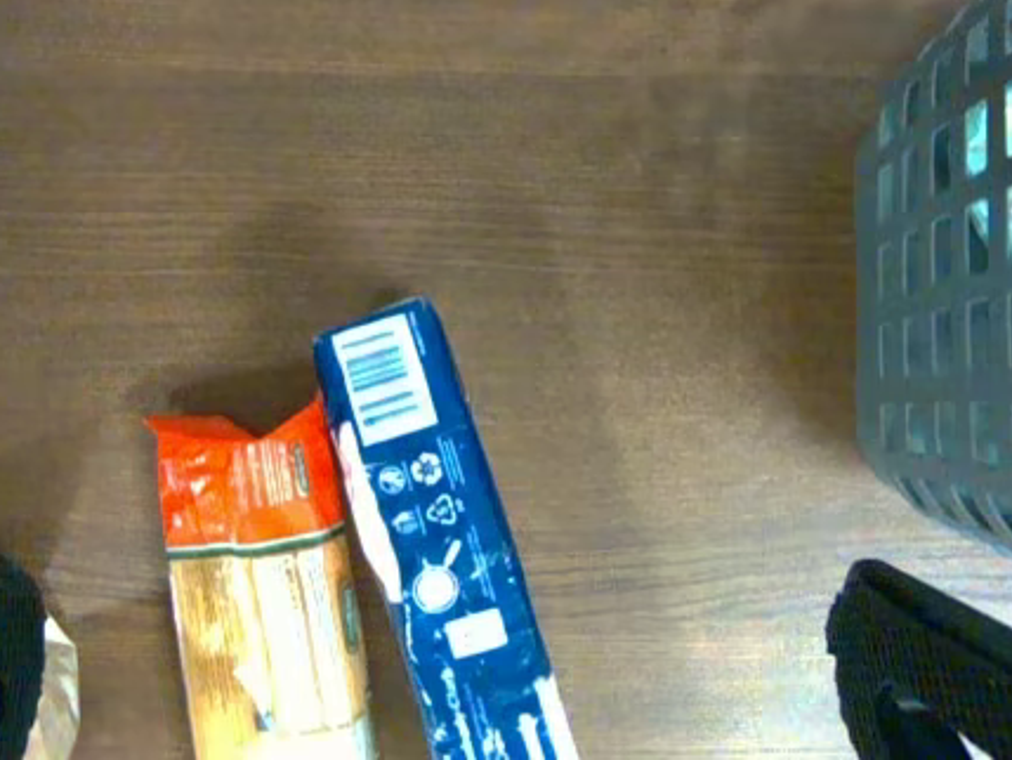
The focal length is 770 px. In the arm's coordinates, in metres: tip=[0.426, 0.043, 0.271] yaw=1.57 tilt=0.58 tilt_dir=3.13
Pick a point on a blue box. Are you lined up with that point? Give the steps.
Blue box: pixel (425, 525)
Going straight down, the gripper lands at: (454, 489)
Gap right in the picture ≈ -0.011 m
Gap up in the picture ≈ -0.014 m
Picture right, in the arm's axes = (cos(yaw), sin(yaw)) = (cos(1.57), sin(1.57)) = (0.001, 1.000)
Picture up, in the arm's axes = (-sin(yaw), cos(yaw)) = (-1.000, 0.001)
Move = gap right * picture right + gap up * picture up = -0.011 * (0.001, 1.000) + (-0.014) * (-1.000, 0.001) = (0.014, -0.011) m
Goal = tip + move = (0.426, 0.043) + (0.014, -0.011) = (0.440, 0.032) m
Length of the move = sqrt(0.014^2 + (-0.011)^2) = 0.018 m
Lined up (within 0.02 m)? 0.018 < 0.02, so yes
